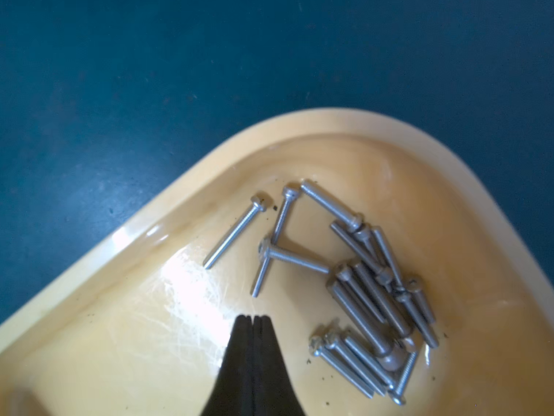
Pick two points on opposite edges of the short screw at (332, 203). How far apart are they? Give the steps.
Physical span ~ 3.6 cm
Opposite edges: (305, 179), (359, 227)
Span in the image = sqrt((359 - 305)**2 + (227 - 179)**2) = 72 px
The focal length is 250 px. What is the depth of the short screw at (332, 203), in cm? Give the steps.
Depth = focal length * physical span / span in the image = 250 * 3.6 / 72 = 12.5 cm
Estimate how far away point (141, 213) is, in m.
0.07
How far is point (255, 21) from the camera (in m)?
0.13
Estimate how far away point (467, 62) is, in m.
0.13
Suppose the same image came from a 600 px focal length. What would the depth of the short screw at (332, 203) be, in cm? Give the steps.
Depth = focal length * physical span / span in the image = 600 * 3.6 / 72 = 30.0 cm
